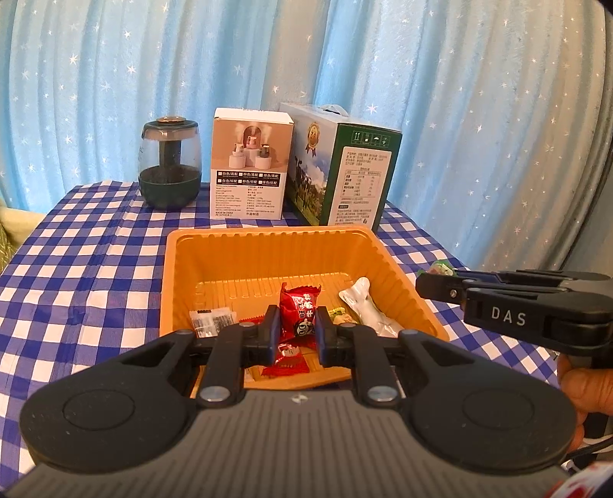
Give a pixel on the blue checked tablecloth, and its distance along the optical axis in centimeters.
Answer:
(77, 245), 36.1 centimeters

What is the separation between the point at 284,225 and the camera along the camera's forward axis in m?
0.527

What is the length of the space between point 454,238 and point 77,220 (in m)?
1.078

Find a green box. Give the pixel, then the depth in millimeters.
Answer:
(345,172), 435 millimeters

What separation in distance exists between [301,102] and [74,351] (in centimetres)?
64.5

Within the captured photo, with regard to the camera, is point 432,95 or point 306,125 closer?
point 306,125

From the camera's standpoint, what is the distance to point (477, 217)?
0.866 metres

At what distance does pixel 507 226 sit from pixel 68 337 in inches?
53.37

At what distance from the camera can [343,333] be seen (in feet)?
0.337

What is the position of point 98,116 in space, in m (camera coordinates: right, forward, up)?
(-0.609, 0.646, 0.385)

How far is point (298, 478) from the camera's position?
0.120ft

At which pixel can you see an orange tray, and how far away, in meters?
(268, 245), 0.364 meters

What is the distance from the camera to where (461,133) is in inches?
28.68

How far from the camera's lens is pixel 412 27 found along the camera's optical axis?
1.741 ft

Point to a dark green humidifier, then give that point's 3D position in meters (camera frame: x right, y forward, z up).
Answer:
(169,161), at (-0.241, 0.480, 0.152)

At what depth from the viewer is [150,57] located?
22.42 inches

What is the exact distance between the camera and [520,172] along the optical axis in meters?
0.816

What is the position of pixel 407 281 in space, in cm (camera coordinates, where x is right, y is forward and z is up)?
(13.0, 32.7, -4.6)

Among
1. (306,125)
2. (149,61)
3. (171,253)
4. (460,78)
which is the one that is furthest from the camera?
(460,78)

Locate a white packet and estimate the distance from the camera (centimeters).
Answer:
[364,303], 34.2 centimeters

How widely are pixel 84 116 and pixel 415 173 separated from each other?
1.049m

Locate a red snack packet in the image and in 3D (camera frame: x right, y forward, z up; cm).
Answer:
(299, 310), at (0.0, 15.1, -3.6)

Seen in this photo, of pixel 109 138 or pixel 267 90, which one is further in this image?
pixel 109 138
